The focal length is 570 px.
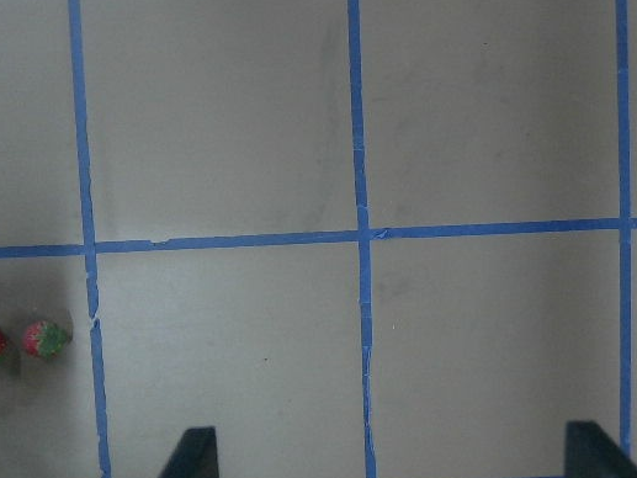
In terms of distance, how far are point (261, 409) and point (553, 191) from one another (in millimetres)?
331

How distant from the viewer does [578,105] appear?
1.629 feet

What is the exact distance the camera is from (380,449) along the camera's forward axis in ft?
1.740

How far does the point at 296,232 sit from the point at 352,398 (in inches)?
6.37

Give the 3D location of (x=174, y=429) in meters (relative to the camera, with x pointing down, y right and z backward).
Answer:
(0.175, -0.132, -0.533)

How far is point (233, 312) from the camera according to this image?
0.521m

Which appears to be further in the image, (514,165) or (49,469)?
(49,469)

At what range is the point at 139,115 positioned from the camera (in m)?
0.506

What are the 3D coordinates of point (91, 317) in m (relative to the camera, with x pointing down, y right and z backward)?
(0.070, -0.203, -0.524)

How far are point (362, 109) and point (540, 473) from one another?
0.376 meters

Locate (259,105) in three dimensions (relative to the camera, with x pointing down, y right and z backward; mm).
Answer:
(-117, -52, -503)

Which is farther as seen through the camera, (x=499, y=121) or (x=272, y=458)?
(x=272, y=458)

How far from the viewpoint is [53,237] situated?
0.518 metres

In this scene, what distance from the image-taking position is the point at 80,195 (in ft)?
1.686

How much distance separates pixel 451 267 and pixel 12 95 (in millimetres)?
414

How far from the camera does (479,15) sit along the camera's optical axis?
0.491m

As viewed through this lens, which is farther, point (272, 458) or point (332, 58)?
point (272, 458)

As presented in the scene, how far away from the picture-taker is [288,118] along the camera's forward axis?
0.504 meters

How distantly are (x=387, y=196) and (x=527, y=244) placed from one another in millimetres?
135

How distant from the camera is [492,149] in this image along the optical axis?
50.2 centimetres

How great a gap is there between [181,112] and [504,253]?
313 mm
